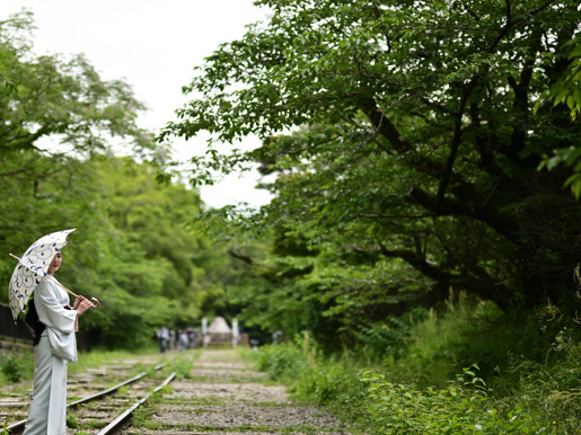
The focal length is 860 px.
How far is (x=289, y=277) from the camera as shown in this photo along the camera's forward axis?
99.6 ft

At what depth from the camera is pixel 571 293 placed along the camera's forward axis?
13183 mm

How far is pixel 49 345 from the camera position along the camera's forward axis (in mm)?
7741

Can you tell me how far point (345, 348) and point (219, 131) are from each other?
9.80 meters

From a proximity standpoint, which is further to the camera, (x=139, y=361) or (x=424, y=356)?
(x=139, y=361)

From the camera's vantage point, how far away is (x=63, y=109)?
26642mm

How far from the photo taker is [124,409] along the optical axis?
12.5 meters

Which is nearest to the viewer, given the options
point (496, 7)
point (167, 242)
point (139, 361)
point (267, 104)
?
point (496, 7)

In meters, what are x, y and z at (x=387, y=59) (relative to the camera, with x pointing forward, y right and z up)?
(12.49, 1.34, 2.23)

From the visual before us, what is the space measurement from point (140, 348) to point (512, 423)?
45.9 meters

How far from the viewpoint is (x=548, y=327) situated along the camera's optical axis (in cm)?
1255

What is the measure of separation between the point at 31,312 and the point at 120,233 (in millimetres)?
23491

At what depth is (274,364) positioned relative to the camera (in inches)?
1097

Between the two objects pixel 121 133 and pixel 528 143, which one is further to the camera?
pixel 121 133

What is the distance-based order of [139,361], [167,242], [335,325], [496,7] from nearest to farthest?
[496,7]
[335,325]
[139,361]
[167,242]

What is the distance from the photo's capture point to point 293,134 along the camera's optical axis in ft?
52.5

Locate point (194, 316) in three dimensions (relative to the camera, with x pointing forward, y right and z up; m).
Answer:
(67.33, -7.59, -7.83)

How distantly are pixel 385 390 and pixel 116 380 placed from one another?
1019 centimetres

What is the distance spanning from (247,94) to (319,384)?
5.74 meters

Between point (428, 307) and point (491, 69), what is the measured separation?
9.06 meters

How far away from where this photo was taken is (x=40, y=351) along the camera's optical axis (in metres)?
7.76

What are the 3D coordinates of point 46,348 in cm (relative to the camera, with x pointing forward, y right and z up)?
(774, -226, -122)

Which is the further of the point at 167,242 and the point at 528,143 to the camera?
the point at 167,242
